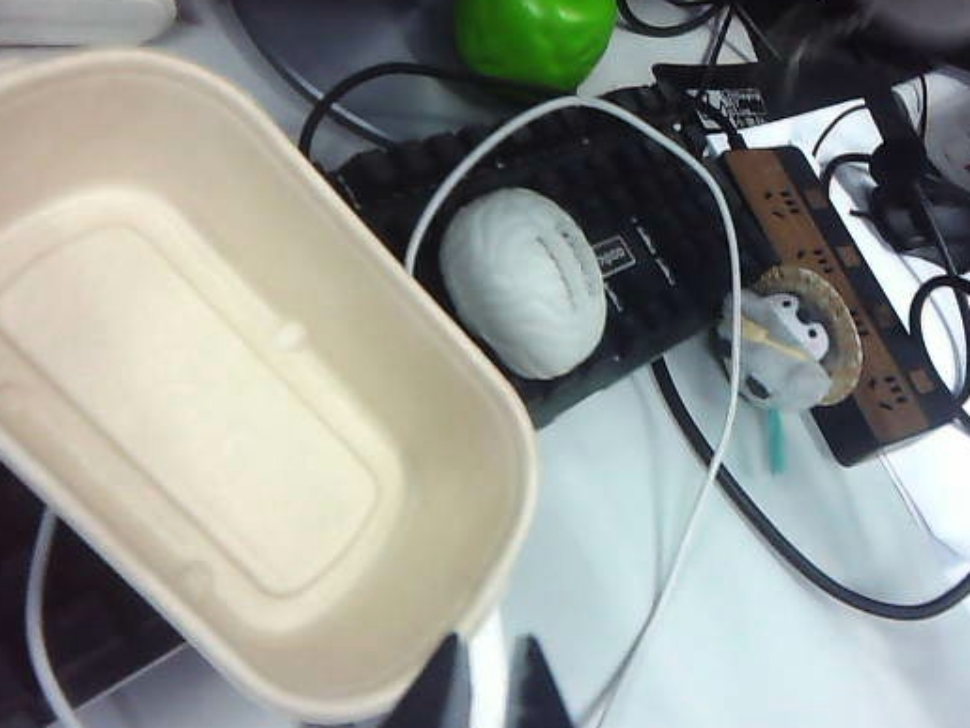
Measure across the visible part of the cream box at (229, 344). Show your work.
Actual size ≈ 11.0 cm
Opposite edges: (49, 507), (362, 225)
Size in the image = sqrt((362 - 49)^2 + (507 - 225)^2) = 421 px
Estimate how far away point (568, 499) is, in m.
0.365
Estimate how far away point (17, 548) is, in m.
0.227
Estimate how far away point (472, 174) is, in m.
0.377
